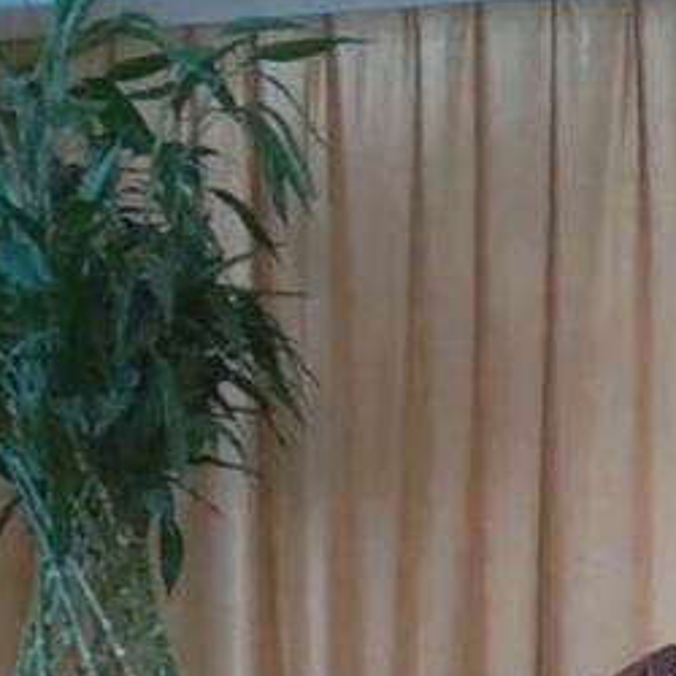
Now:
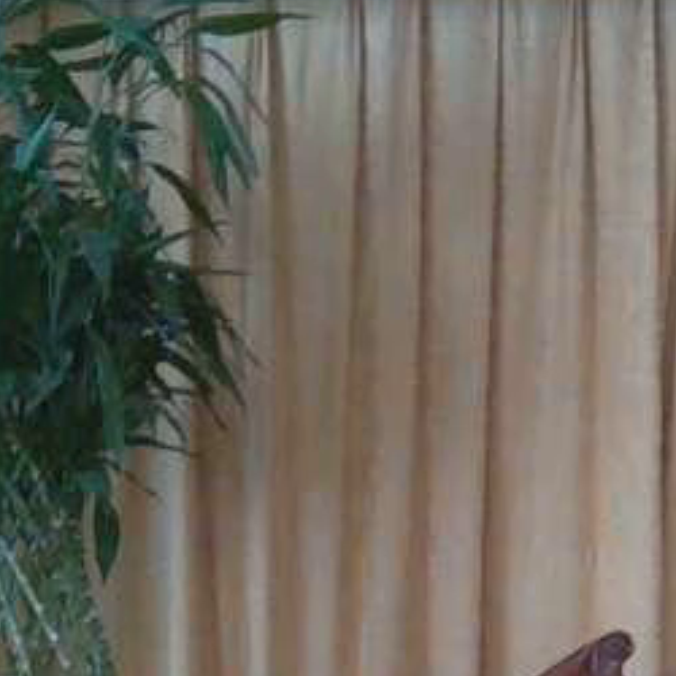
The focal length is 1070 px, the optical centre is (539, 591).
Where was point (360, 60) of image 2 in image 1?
[416, 79]
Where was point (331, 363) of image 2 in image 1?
[388, 379]
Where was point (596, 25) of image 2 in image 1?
[648, 37]
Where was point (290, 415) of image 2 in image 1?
[349, 430]
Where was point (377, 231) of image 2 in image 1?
[433, 247]
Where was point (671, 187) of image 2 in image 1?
out of view
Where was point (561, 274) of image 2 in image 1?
[615, 286]
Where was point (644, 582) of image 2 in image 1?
out of view
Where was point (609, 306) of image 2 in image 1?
[664, 318]
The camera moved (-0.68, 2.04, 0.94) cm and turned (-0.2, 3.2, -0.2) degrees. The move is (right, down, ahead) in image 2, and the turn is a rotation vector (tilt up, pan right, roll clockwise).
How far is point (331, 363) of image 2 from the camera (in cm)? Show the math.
In image 1: (388, 379)
Lens distortion: small
Without the rotation = (388, 379) rotated by (0.2, -3.2, 0.2) degrees = (327, 372)
Disparity in y = 372 - 363 = 9 px, too small to triangulate
Depth by eye ≈ 245.1 cm
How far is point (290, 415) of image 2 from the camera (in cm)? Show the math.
In image 1: (349, 430)
Lens distortion: small
Without the rotation = (349, 430) rotated by (0.2, -3.2, 0.2) degrees = (287, 424)
Disparity in y = 424 - 415 = 9 px, too small to triangulate
Depth by eye ≈ 246.0 cm
